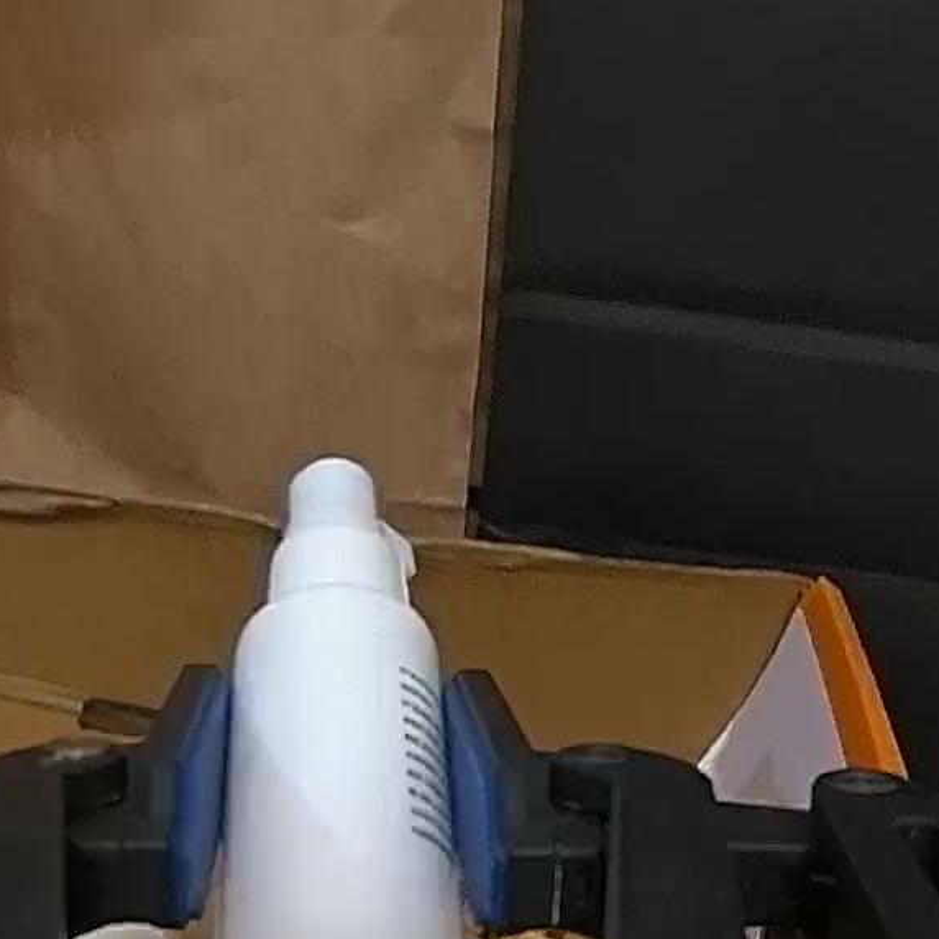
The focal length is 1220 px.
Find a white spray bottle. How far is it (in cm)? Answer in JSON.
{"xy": [337, 931], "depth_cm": 10.2}
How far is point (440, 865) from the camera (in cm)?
11.4
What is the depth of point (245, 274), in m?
0.364
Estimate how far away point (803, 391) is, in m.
0.291
